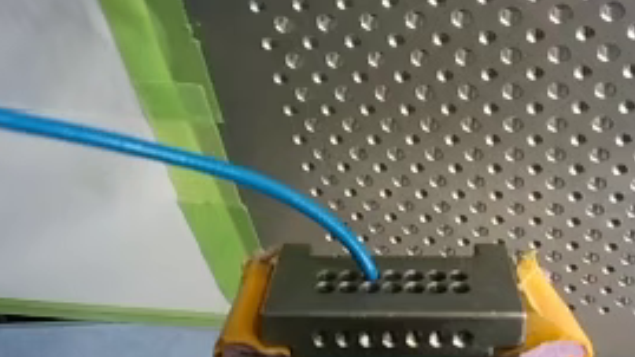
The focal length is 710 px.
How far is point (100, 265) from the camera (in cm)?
50.7
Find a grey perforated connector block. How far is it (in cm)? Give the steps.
Pixel: (440, 308)
Edge pixels: (265, 301), (520, 301)
Apparent span = 520 − 265 = 255 px
Physical span ≈ 4.1 cm
Distance = focal length × physical span ÷ apparent span = 710 × 4.1 ÷ 255 = 11.4 cm
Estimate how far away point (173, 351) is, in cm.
58.2
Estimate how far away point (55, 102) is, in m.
0.390
